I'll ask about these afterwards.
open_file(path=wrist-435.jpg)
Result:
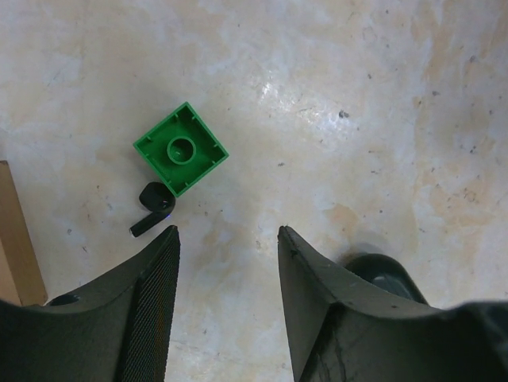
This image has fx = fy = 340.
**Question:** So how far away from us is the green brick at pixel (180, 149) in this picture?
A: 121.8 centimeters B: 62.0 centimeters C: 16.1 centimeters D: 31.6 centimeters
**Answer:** C

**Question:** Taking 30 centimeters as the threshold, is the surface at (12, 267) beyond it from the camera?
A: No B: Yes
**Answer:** A

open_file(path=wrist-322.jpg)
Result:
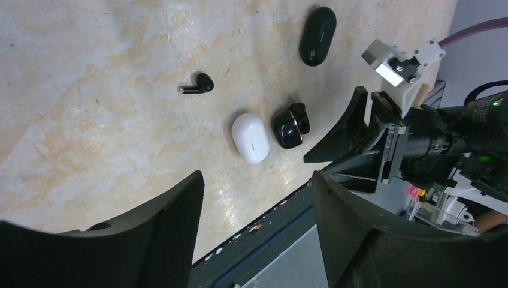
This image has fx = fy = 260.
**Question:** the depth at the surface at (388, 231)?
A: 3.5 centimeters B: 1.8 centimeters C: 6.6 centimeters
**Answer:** C

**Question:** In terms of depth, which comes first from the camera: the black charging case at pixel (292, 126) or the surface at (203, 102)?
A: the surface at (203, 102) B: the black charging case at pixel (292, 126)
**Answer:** A

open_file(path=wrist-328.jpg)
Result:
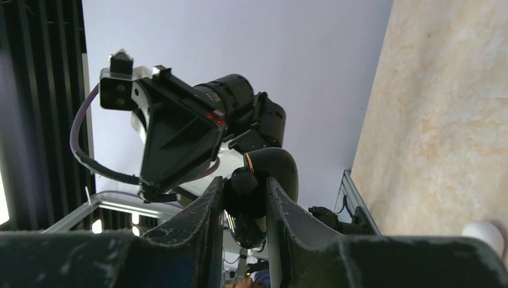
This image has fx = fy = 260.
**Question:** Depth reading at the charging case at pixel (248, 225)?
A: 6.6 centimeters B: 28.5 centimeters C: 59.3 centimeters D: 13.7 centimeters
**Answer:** D

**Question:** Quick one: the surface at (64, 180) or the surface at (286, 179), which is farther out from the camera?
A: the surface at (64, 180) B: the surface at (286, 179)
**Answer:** A

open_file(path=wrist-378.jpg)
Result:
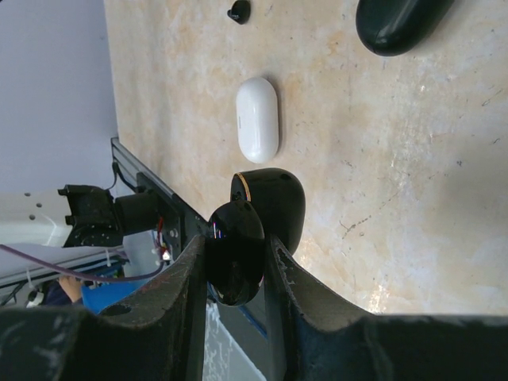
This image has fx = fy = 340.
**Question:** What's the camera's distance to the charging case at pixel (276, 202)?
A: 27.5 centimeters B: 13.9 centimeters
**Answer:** B

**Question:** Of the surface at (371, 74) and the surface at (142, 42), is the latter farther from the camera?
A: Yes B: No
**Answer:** A

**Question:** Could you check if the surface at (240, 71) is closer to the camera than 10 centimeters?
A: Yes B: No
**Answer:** B

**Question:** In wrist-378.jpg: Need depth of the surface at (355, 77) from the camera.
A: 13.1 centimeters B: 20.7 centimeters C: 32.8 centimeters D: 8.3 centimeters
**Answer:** B

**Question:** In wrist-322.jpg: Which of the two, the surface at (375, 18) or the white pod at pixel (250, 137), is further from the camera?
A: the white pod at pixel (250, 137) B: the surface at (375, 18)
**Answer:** B

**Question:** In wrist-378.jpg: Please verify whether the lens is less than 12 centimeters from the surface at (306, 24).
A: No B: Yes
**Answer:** A

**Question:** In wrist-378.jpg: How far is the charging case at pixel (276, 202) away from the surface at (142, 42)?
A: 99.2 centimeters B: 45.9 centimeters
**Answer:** B

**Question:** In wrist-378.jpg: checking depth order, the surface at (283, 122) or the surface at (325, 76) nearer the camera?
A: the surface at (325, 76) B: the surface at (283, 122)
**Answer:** A

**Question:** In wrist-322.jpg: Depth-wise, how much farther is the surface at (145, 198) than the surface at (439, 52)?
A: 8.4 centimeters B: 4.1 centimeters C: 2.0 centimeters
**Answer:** B

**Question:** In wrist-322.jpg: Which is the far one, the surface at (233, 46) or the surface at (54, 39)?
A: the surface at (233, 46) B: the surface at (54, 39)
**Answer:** A

